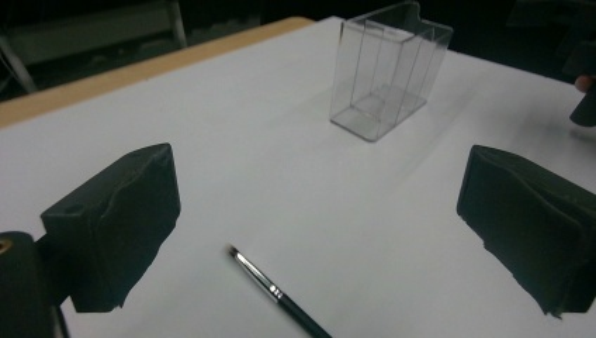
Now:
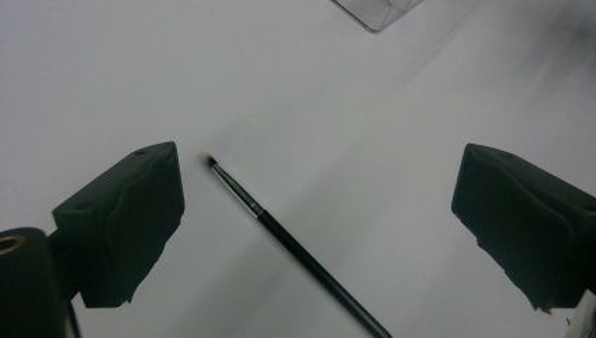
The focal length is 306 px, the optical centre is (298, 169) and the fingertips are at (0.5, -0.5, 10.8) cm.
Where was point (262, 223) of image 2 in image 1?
[282, 308]
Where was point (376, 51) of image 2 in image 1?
[374, 156]
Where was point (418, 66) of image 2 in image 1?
[414, 164]
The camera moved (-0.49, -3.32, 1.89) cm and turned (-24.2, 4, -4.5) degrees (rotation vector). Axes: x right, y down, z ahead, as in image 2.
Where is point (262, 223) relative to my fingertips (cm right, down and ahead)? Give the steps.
Match in image 1: (282, 308)
Lens distortion: small
Corrected for the turn = (282, 308) rotated by (24.2, -4, 4.5) degrees = (257, 168)
Disparity in y = 168 - 223 = -55 px
Pixels from centre = 168 - 169 = -1 px
Depth = (focal length × move down - pixels from centre × move ahead) / disparity = (306 × (-3.32) - (-1) × 1.89) / (-55) = (-1015.92 - (-1.89)) / (-55) = -1014.03 / (-55) = 18.4 cm
Right of the camera = (x - centre x) × depth / focal length = (262 - 298) × 18.4 / 306 = -2.2 cm
Down from the camera = (y - centre y) × depth / focal length = (223 - 169) × 18.4 / 306 = 3.2 cm
From the fingertips = (right, down, depth) - fingertips = (-2.2, 3.2, 18.4) - (0.5, -0.5, 10.8) = (-2.7, 3.7, 7.6) cm
Would the fingertips close on that exact spot? no
